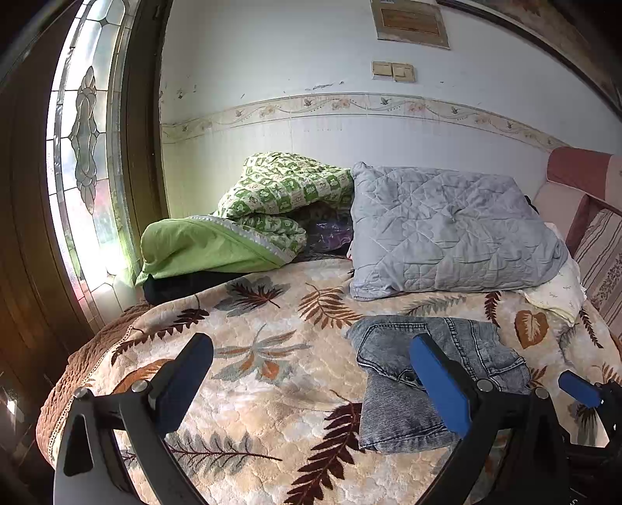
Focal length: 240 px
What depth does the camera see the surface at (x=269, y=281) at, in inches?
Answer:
22.7
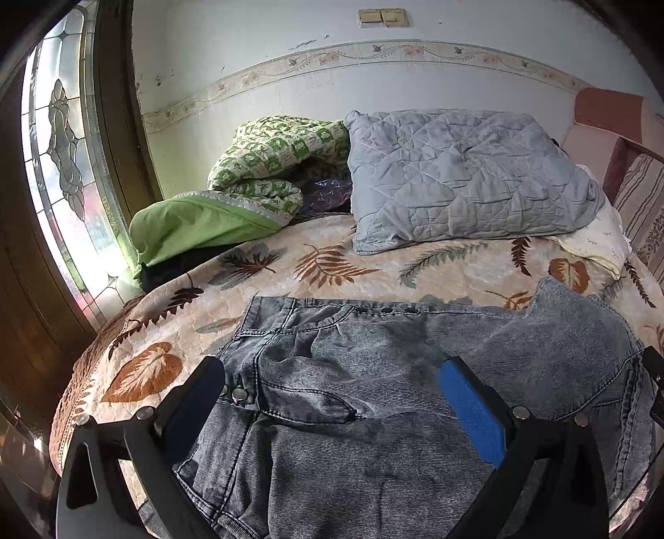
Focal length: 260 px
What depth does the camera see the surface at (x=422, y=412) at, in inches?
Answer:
7.7
